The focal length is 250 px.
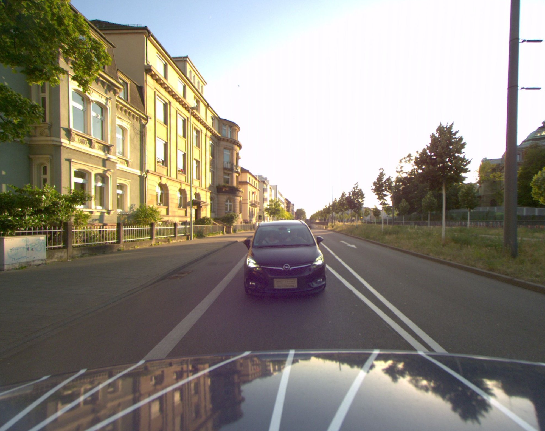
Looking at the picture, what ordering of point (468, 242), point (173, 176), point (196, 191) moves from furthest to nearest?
point (196, 191)
point (173, 176)
point (468, 242)

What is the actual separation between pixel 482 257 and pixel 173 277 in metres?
10.5

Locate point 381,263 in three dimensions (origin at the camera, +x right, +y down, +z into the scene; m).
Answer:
(4.20, 1.82, 9.16)

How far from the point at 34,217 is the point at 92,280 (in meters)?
3.79

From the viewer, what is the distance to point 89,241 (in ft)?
41.1

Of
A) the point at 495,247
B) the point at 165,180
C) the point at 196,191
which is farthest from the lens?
the point at 196,191

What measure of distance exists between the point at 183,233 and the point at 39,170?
874cm

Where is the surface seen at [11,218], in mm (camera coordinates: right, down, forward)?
(-7817, 123, 8225)

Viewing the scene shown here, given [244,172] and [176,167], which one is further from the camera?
[244,172]

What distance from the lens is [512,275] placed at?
19.3 feet

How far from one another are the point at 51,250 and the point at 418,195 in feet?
250

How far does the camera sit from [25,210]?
27.8 ft

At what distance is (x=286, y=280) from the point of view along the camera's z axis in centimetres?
499

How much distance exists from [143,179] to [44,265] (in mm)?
12429

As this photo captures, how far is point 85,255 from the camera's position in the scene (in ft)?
34.9

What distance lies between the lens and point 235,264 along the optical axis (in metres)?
10.3

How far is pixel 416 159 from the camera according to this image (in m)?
12.2

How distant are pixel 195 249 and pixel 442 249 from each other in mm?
12763

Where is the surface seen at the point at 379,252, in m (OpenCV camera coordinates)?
(5.34, 1.84, 11.86)

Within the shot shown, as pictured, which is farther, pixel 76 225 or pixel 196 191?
pixel 196 191

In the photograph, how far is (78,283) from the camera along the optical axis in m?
7.12

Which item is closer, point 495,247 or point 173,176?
point 495,247

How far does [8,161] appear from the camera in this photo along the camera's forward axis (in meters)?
11.6
